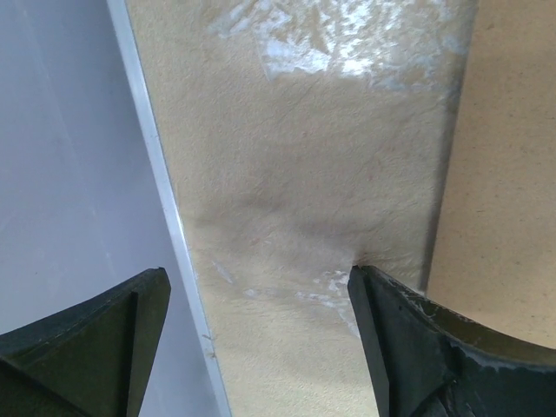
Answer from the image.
Give the depth of the point at <98, 134> relative to the camera. Measure in cm.
=> Estimated at 16.6 cm.
Looking at this photo, what's the depth of the point at <297, 124>, in cm?
=> Looks like 13.4 cm.
How far does the point at <246, 204> lie from the point of view of this shot, in cm?
=> I'd say 15.6 cm.
Any idea how far the point at <96, 344> is from the point at <250, 188>, in cm?
=> Estimated: 8.1 cm.
